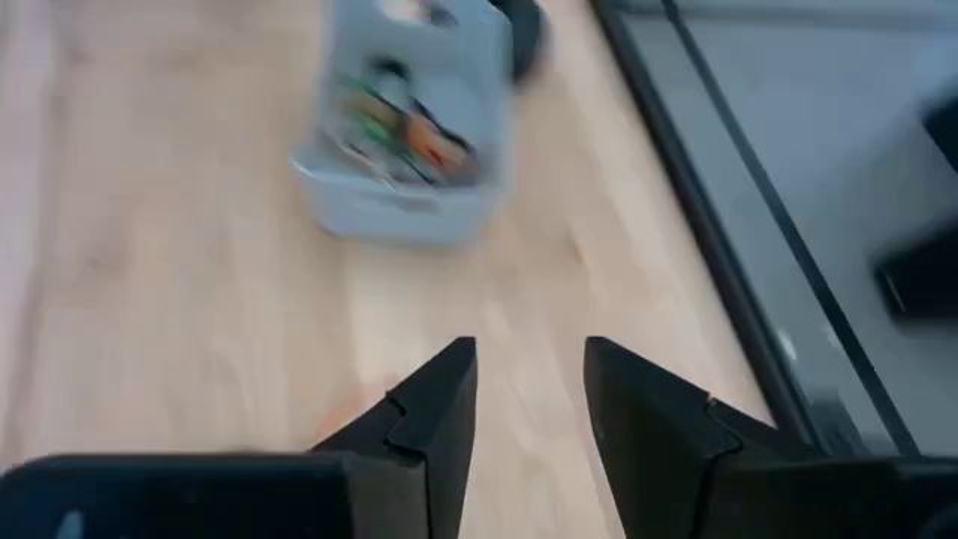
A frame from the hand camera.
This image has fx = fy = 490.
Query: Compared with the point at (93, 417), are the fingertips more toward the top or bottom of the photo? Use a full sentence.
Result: The fingertips are closer to the top edge than the point at (93, 417).
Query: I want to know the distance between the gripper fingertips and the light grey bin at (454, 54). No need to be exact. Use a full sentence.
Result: The light grey bin at (454, 54) is located 0.38m from the end effector's fingertips.
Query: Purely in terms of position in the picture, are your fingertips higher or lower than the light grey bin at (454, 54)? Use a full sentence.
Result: The fingertips are lower in the picture.
